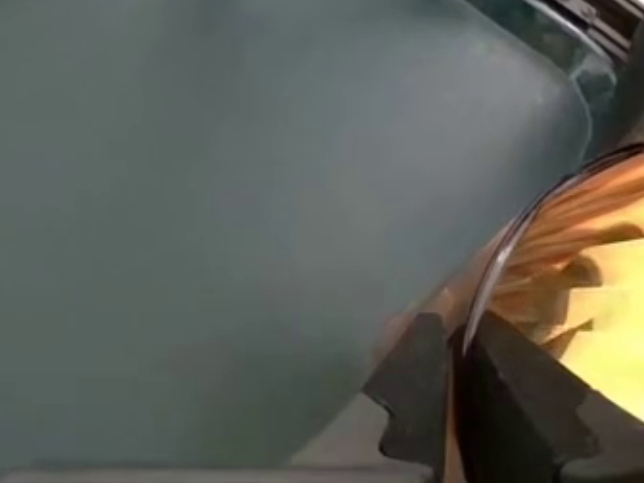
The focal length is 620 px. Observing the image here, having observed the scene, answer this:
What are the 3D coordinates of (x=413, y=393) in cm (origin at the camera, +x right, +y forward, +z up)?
(1.1, 7.2, -1.8)

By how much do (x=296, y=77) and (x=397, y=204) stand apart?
0.304ft

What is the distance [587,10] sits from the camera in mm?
410

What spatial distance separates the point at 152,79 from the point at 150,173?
0.183 ft

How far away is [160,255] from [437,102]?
7.42 inches

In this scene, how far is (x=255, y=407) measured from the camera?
266 millimetres

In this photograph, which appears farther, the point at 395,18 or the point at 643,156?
the point at 395,18

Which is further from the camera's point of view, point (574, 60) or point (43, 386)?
point (574, 60)

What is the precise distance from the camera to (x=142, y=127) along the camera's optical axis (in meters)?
0.31

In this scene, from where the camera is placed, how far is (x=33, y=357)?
254mm

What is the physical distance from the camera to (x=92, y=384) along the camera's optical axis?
25.5 cm

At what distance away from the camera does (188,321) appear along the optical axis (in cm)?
27.5

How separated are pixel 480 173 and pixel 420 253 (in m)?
0.07

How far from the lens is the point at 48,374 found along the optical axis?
0.25m

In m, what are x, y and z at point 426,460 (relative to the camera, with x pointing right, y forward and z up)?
(0.010, 0.058, -0.021)

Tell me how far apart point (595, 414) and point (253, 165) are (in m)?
0.27

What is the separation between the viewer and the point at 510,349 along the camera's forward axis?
0.09 meters

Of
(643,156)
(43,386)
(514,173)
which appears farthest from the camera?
(514,173)

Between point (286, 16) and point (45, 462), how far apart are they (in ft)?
0.86

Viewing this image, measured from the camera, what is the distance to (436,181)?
0.34 metres

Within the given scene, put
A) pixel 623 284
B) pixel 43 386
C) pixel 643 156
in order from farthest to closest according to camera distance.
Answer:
pixel 43 386 > pixel 623 284 > pixel 643 156

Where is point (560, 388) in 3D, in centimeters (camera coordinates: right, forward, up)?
(2.9, 7.2, -1.8)
